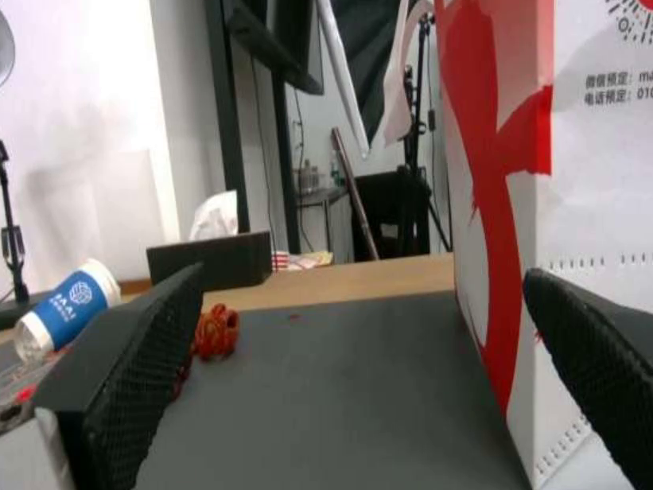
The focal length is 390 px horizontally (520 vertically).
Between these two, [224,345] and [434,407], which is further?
[224,345]

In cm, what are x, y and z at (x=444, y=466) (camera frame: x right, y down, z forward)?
(7.6, 10.8, 24.4)

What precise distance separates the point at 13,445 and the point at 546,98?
214 millimetres

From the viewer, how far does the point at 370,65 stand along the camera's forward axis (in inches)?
52.69

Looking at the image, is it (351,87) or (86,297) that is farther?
(351,87)

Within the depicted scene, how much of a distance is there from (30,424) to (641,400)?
113 mm

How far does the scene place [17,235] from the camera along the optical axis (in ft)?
2.630

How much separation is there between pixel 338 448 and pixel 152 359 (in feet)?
0.708

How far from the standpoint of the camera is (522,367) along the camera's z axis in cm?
21.5

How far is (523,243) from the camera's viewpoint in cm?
20.7

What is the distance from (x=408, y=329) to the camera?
18.01 inches

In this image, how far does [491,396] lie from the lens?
1.003 feet

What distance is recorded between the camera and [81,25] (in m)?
0.848

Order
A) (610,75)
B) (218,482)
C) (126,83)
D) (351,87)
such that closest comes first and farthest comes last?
(610,75)
(218,482)
(126,83)
(351,87)

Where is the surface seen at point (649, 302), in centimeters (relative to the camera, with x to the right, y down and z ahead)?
(16.1, 2.2, 18.9)

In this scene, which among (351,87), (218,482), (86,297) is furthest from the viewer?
(351,87)

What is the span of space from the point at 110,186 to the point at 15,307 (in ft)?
0.824

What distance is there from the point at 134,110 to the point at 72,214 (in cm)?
25.1

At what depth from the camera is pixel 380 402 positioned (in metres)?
0.323

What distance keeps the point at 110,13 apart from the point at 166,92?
0.529ft

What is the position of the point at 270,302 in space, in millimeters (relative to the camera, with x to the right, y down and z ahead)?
(-95, 73, 642)

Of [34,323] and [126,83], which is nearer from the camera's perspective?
[34,323]

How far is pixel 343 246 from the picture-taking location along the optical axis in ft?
7.886
